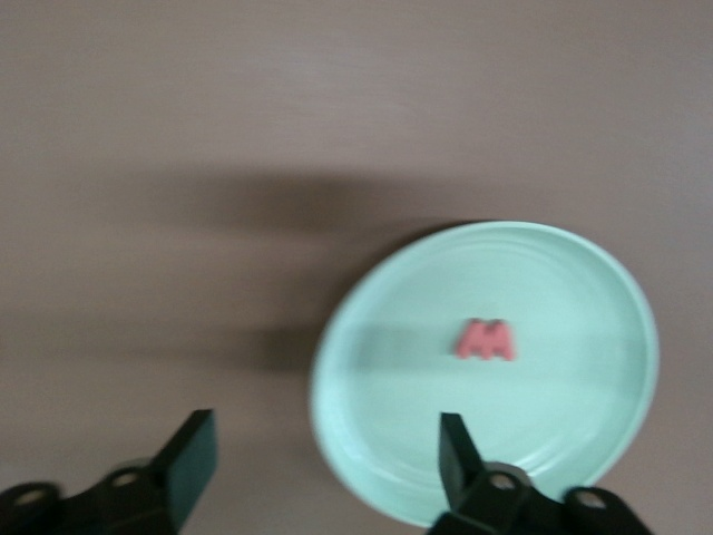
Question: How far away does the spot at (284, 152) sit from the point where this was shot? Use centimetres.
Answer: 22.7

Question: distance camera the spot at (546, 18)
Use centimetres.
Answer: 21.6

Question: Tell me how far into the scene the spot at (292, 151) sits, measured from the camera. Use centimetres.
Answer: 22.7

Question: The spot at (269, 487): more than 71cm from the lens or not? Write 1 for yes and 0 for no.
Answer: 0

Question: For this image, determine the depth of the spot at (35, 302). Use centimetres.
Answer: 24.1

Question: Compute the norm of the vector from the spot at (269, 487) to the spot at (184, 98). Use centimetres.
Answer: 24.1

